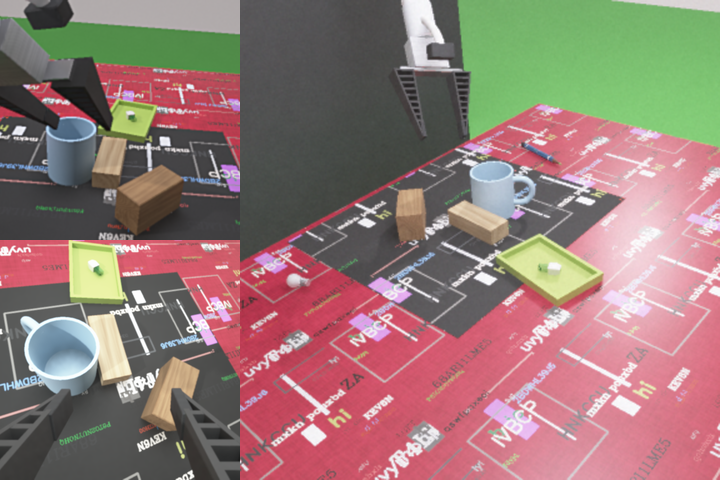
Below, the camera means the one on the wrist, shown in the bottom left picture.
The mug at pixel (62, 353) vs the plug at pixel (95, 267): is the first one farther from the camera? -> no
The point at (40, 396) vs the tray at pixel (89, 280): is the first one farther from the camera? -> no
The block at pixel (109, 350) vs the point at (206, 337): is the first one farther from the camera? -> no
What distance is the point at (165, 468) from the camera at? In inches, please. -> In this image, the depth of the point at (165, 468) is roughly 9 in.
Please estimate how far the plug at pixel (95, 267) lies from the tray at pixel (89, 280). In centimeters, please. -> Measured in 3D, the distance from the plug at pixel (95, 267) to the tray at pixel (89, 280) is 3 cm.
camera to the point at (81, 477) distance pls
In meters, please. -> Along the camera's viewing axis, the point at (81, 477) is 0.21 m out.
